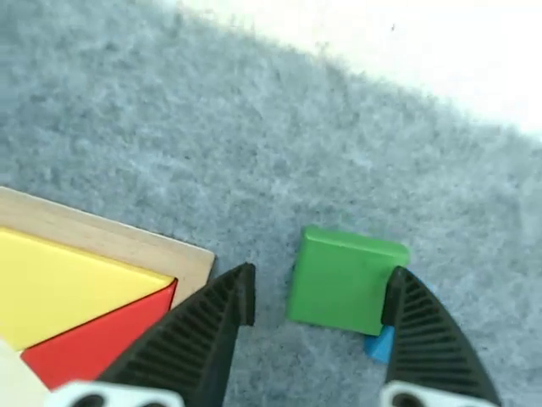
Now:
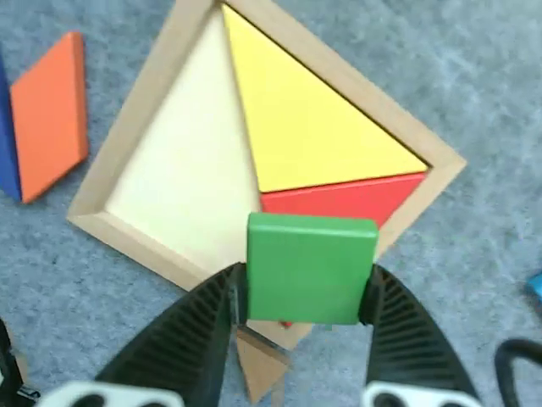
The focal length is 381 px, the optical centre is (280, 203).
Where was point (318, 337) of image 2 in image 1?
out of view
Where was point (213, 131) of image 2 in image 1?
out of view
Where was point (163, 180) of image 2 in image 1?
out of view
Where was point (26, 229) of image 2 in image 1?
out of view
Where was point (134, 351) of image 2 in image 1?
on the gripper
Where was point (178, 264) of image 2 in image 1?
out of view
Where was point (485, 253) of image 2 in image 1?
[304, 339]
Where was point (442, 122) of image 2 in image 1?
[180, 225]
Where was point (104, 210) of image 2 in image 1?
out of view
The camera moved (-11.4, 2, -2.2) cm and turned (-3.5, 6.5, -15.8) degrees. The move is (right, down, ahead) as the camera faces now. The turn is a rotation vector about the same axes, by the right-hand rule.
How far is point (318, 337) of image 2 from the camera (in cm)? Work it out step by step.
In image 1: out of view, so can't triangulate
Depth by eye: about 19.4 cm
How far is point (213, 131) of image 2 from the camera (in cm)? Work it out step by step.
In image 1: out of view, so can't triangulate
Depth by eye: about 15.3 cm
